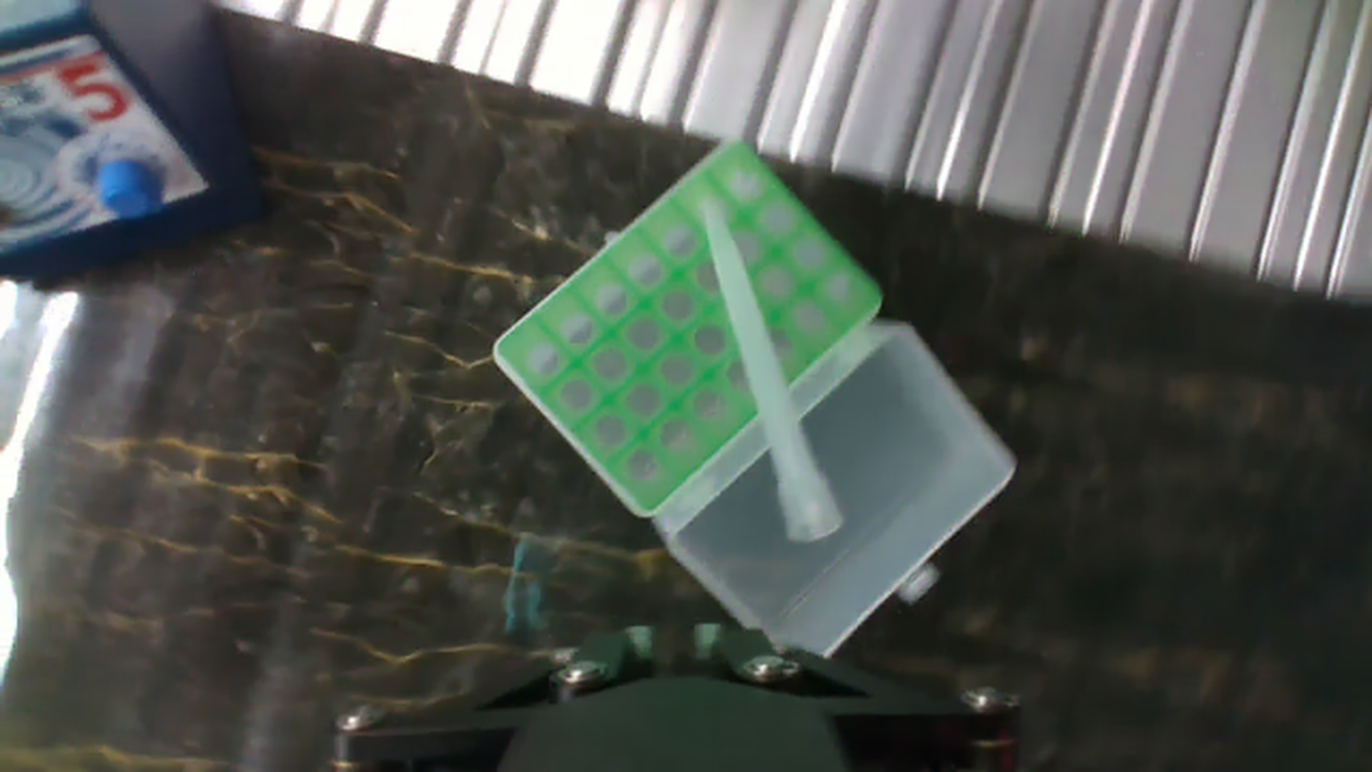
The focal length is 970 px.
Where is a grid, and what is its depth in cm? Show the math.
Location: (622, 354)
Endpoints: (564, 435), (810, 218)
Size in the image = √((810 − 564)² + (435 − 218)²) = 328 px
True size ≈ 12.2 cm
Distance = focal length × true size / size in the image = 970 × 12.2 / 328 = 36.1 cm
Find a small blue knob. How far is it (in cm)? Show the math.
Location: (125, 179)
Endpoints: (129, 159), (129, 217)
Size in the image = 217 − 159 = 58 px
True size ≈ 2.4 cm
Distance = focal length × true size / size in the image = 970 × 2.4 / 58 = 40.1 cm
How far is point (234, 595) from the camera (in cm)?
46.6
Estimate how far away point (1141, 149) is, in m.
0.518
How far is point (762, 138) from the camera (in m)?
0.501
